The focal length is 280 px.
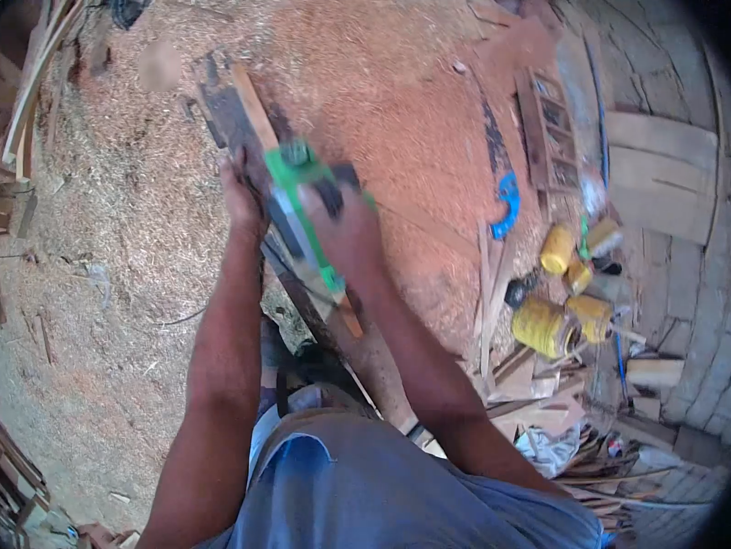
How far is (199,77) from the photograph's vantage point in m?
0.397

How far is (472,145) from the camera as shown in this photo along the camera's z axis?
611mm

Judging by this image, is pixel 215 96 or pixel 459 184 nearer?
pixel 215 96

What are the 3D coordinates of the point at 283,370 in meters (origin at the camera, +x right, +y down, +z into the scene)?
(-0.199, 0.233, 0.635)

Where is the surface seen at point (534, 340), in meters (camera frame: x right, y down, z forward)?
(0.509, 0.190, 0.711)

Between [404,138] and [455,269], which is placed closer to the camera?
[404,138]

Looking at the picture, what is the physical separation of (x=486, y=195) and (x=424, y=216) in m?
0.200

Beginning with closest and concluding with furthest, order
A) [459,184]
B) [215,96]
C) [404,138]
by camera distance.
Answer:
[215,96], [404,138], [459,184]

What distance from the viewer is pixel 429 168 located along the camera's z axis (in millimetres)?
579

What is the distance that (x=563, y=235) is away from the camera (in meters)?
0.711

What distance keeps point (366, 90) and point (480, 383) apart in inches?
32.83

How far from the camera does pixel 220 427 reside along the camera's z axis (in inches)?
8.51

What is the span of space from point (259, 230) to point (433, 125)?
46.4 centimetres

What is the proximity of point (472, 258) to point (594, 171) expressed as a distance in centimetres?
67.4

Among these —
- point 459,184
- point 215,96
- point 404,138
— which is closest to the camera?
point 215,96

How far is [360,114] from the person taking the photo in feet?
1.662

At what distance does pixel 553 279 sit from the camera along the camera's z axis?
85.3cm

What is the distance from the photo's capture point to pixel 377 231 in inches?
12.82

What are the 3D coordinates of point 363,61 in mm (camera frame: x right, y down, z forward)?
(4, -460, 478)

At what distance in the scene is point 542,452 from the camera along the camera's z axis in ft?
3.864

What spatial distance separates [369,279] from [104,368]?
144.1 cm

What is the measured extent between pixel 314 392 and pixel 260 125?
1.820 feet
